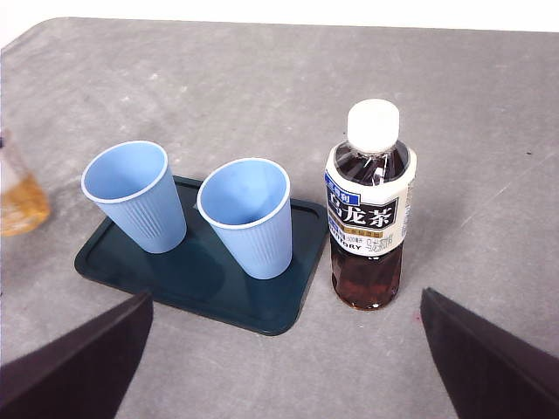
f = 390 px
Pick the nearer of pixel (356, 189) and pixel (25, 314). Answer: Pixel (356, 189).
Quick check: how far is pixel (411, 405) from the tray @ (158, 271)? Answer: 27.8 cm.
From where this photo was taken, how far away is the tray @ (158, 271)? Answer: 42.7 cm.
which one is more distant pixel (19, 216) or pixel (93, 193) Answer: Pixel (19, 216).
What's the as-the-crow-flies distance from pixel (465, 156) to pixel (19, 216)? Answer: 52.8 cm.
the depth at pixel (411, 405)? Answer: 32.1 cm.
